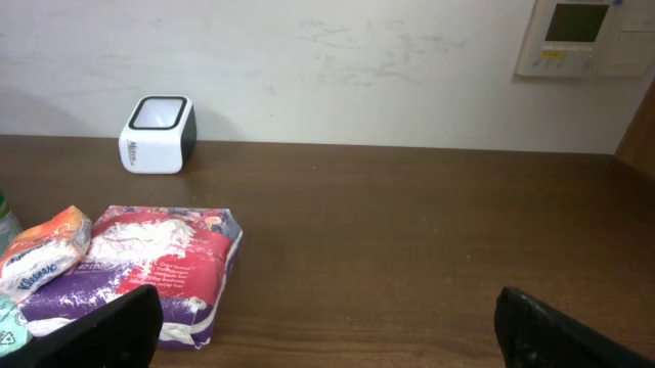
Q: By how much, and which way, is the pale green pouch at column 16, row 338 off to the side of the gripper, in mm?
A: left: 221 millimetres
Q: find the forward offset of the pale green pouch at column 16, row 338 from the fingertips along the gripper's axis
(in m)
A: 0.095 metres
